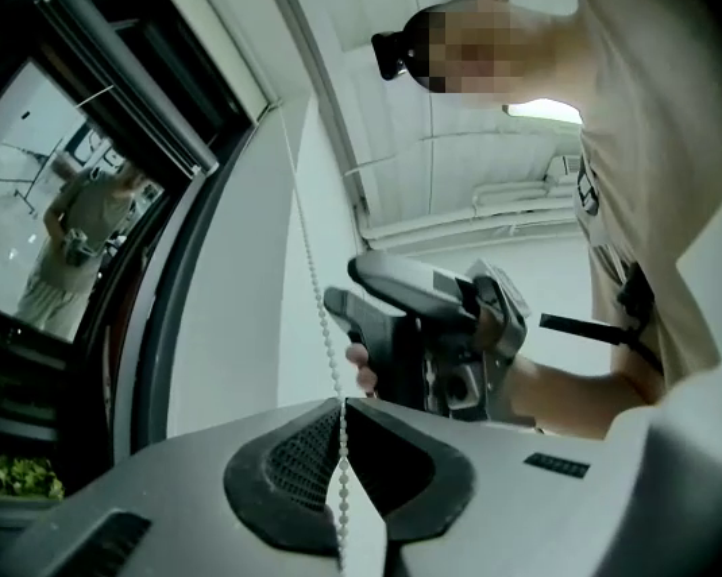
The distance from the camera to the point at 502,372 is 14.0 centimeters.
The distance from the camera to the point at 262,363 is 23.5 centimeters.
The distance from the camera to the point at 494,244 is 198.2 centimeters.
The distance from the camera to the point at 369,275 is 12.6 centimeters.
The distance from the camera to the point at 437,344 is 16.6 centimeters.
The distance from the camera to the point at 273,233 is 33.7 centimeters.
